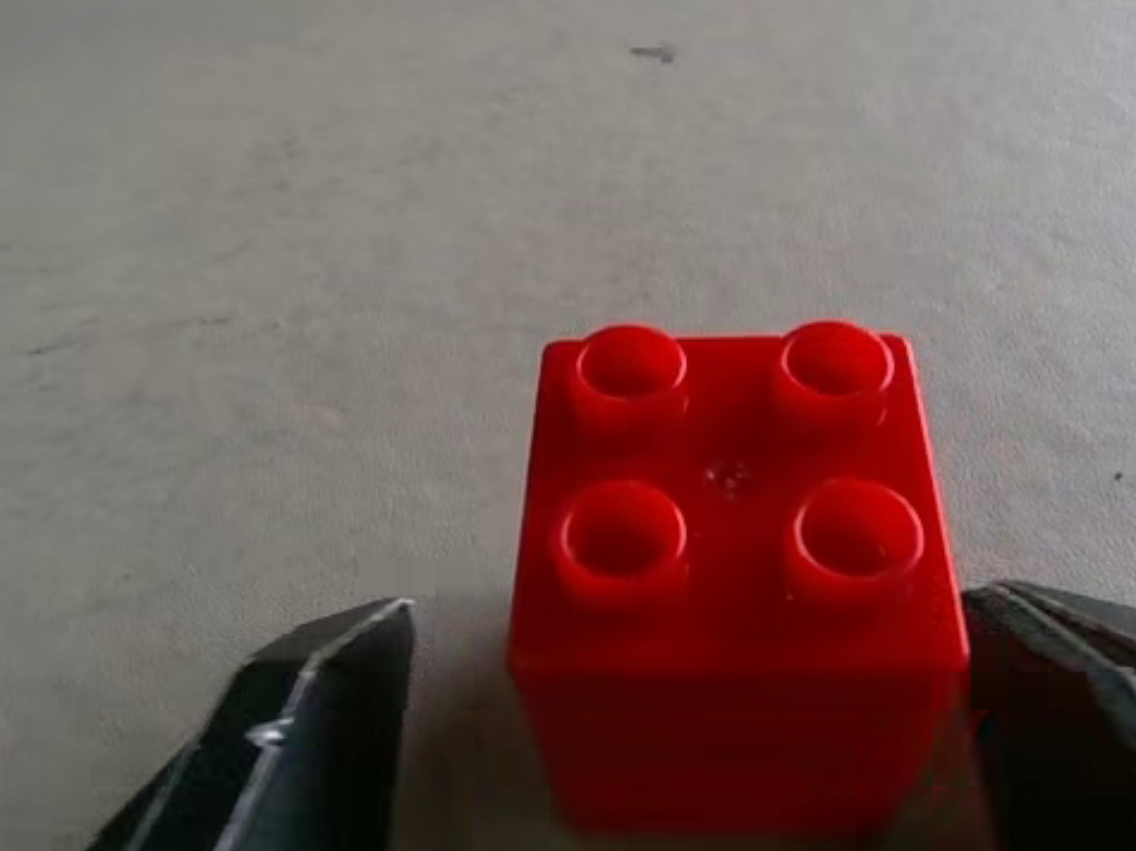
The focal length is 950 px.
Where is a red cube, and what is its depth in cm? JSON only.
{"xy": [740, 632], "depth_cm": 7.3}
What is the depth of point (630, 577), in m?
0.07
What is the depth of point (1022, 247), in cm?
13.4
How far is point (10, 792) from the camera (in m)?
0.10
